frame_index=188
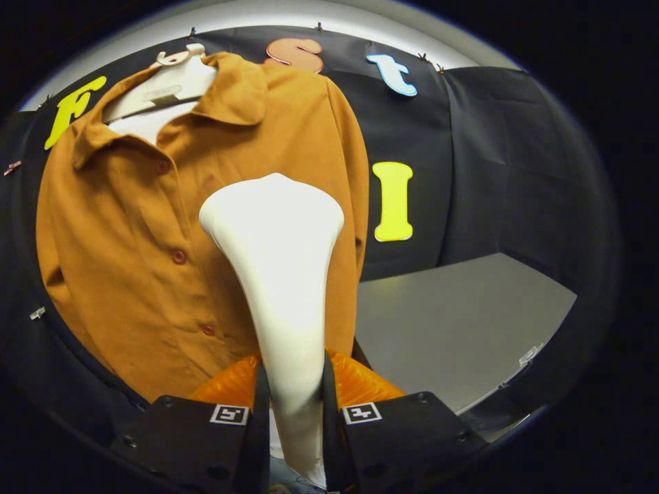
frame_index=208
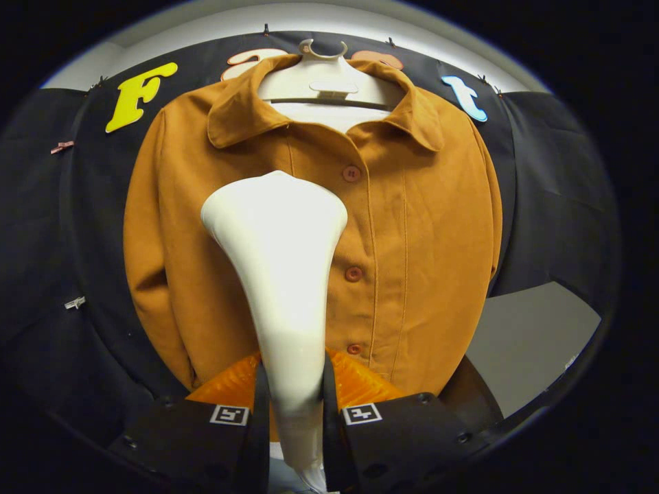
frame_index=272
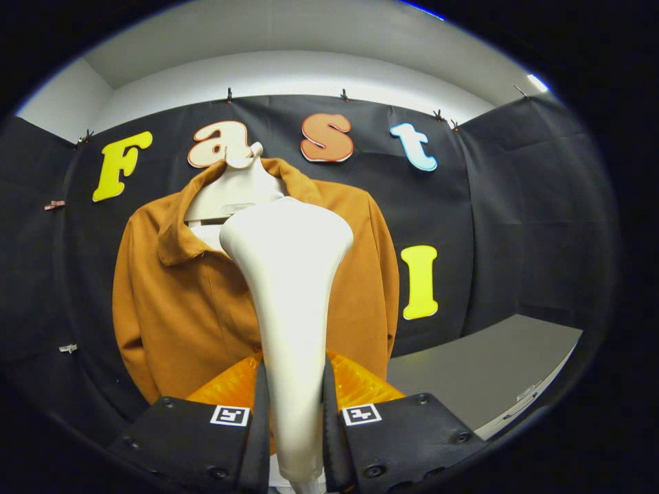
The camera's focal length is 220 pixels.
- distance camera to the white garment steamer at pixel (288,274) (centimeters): 11.5
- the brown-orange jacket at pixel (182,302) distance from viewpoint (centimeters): 23.2
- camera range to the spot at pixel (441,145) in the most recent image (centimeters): 89.3
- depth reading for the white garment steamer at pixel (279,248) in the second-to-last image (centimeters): 11.4
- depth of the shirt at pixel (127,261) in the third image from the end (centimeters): 15.8
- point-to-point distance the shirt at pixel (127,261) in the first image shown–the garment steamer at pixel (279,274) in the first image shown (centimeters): 18.1
